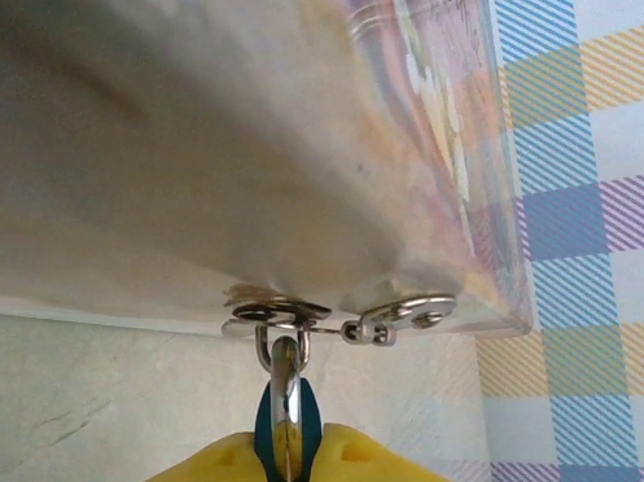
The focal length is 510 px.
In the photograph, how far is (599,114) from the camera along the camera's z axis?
2.156 feet

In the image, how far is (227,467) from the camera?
7.3 centimetres

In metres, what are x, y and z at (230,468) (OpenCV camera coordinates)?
(-0.014, 0.034, 0.073)

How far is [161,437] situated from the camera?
0.423ft

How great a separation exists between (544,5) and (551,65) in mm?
78

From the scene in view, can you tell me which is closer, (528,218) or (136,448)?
(136,448)

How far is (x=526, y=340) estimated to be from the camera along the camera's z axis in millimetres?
678

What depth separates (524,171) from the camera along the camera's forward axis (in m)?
0.688

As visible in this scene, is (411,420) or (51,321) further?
(411,420)

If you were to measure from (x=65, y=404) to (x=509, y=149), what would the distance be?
2.237ft

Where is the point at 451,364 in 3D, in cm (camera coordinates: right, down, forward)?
(12.3, 11.9, 48.9)

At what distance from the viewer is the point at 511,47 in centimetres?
70.0

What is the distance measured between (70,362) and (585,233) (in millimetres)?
672

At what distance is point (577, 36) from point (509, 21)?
0.086 m

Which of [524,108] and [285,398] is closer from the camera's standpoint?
[285,398]

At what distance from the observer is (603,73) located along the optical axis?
65.7 centimetres

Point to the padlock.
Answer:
[289, 410]

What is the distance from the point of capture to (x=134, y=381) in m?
0.124
